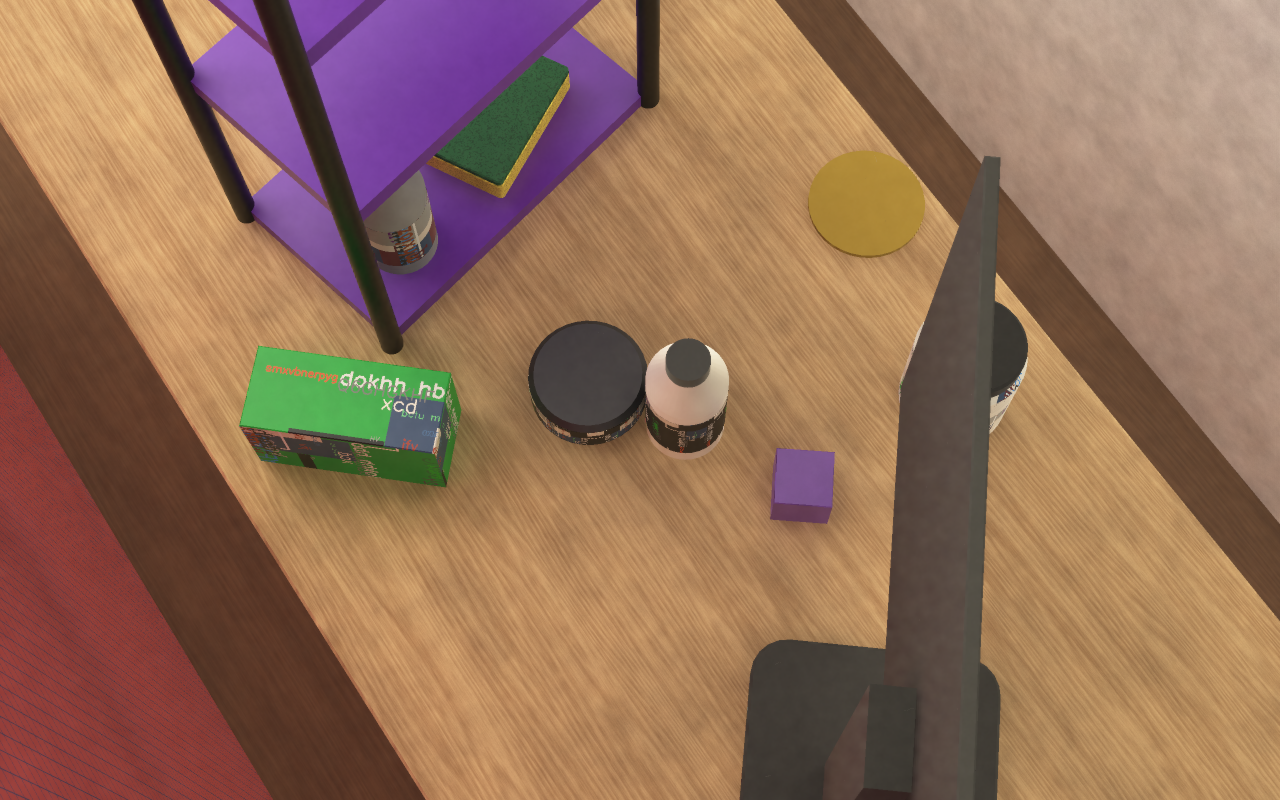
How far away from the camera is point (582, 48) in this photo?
141.9 centimetres

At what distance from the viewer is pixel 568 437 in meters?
1.31

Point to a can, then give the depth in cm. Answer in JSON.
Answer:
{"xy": [588, 382], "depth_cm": 130.3}

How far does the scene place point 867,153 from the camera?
1399mm

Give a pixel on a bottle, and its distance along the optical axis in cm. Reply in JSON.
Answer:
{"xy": [686, 399], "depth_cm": 122.8}

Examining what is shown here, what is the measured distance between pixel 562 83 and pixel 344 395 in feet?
0.99

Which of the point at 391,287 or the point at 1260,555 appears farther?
the point at 1260,555

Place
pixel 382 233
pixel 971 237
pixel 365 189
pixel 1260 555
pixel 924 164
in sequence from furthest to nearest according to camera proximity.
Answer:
1. pixel 924 164
2. pixel 1260 555
3. pixel 382 233
4. pixel 365 189
5. pixel 971 237

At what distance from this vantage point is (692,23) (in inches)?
56.81

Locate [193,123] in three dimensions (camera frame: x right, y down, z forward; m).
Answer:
(-0.300, -0.186, 1.243)

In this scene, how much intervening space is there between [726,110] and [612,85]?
0.293 feet

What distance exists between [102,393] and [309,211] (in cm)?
72.3

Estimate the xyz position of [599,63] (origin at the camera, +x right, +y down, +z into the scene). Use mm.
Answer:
(-31, -257, 1414)

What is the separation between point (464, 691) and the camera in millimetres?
1264

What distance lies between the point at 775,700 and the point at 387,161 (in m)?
0.44

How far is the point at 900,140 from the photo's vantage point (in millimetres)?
2099

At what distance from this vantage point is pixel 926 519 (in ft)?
3.35

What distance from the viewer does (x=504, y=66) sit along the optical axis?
3.921ft

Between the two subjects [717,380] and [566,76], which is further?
[566,76]
